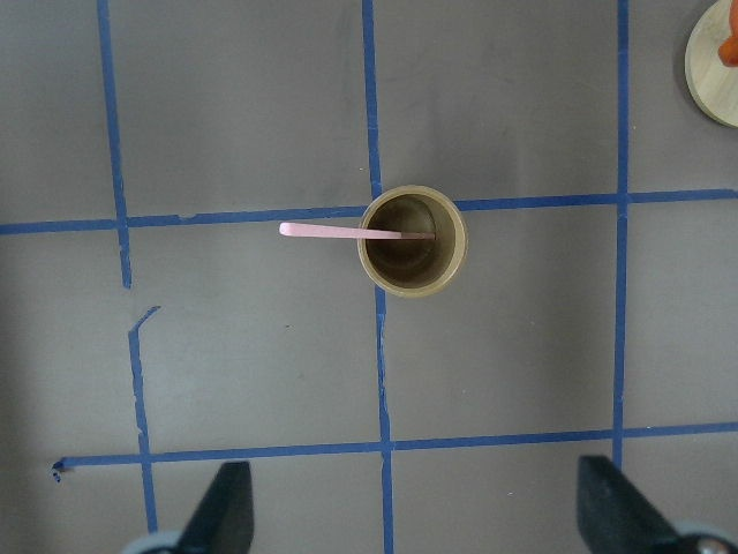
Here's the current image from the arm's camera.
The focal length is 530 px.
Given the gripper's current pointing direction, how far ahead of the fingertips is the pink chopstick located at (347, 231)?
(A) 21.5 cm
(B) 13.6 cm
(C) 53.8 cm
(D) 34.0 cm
(A) 21.5 cm
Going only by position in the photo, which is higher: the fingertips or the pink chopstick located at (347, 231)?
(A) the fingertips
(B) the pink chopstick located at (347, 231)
(B) the pink chopstick located at (347, 231)
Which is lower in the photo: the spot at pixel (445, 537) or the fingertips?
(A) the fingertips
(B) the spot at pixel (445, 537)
(B) the spot at pixel (445, 537)
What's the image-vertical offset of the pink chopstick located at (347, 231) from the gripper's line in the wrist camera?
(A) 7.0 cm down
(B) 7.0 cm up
(B) 7.0 cm up
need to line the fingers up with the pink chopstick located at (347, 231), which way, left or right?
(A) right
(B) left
(B) left
